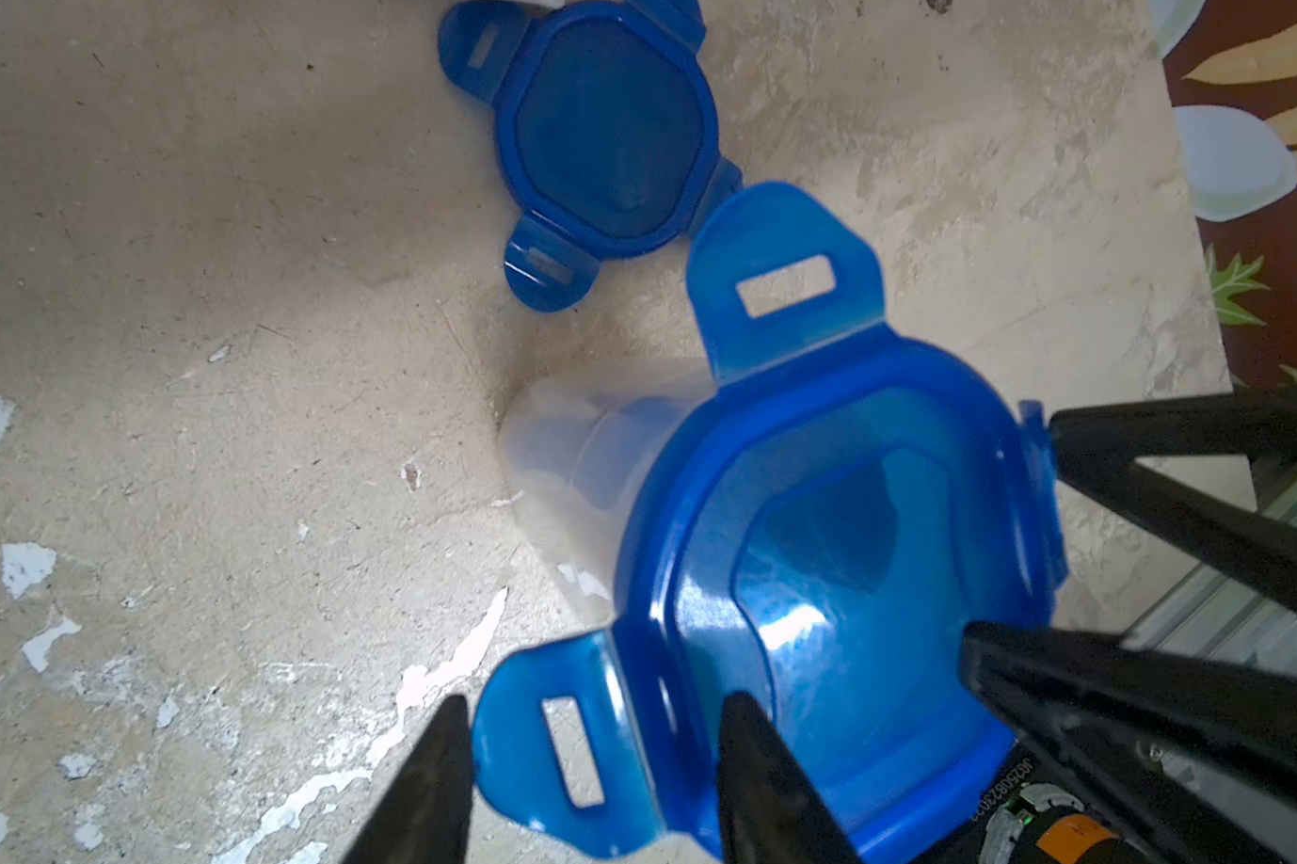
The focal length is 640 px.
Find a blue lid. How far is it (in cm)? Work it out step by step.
Location: (590, 81)
Opposite edges: (500, 159), (711, 94)
Size in pixels = sqrt((711 - 500)^2 + (159 - 94)^2) = 221 px
Real size ≈ 8.5 cm
Depth = focal length * real size / size in pixels = 640 * 8.5 / 221 = 24.6 cm
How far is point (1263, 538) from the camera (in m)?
0.12
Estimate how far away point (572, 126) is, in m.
0.23
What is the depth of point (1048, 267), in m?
0.32
